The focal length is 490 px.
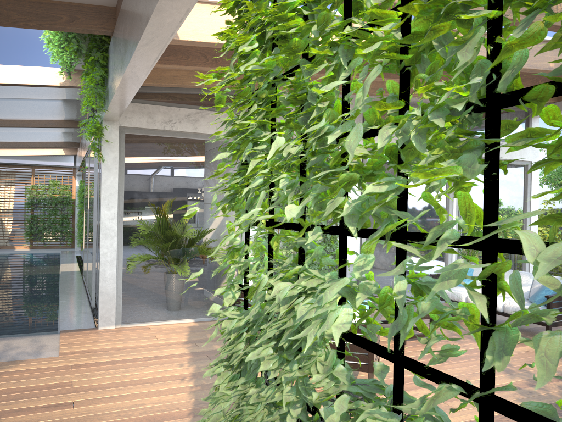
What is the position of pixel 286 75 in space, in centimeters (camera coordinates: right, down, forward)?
(1, -35, 124)

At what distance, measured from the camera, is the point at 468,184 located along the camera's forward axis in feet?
2.36

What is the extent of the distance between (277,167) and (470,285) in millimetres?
676

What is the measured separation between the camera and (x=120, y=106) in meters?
5.44

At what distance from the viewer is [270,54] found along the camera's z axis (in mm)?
1560

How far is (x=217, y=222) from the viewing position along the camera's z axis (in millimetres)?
6997

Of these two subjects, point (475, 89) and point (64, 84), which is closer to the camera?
point (475, 89)

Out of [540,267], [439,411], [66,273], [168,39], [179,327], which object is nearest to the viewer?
[540,267]

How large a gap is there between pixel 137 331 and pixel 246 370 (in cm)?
509

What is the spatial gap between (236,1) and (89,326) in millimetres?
6032

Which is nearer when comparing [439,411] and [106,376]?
[439,411]

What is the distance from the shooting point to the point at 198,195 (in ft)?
22.6

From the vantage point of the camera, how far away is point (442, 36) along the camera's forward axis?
0.78 metres

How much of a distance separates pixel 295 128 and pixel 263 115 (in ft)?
0.80

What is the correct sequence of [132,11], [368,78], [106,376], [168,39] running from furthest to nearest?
[106,376] > [132,11] > [168,39] > [368,78]

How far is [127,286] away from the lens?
256 inches

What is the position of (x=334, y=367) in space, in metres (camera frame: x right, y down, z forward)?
(0.11, 0.33, 1.04)

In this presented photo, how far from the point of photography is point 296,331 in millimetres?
1194

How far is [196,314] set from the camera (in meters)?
6.89

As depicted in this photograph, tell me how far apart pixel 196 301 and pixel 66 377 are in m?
2.50

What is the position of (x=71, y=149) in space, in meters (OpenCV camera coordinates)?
(-7.44, -2.19, 17.29)

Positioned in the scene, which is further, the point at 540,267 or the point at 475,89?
the point at 475,89

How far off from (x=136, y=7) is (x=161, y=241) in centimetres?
379
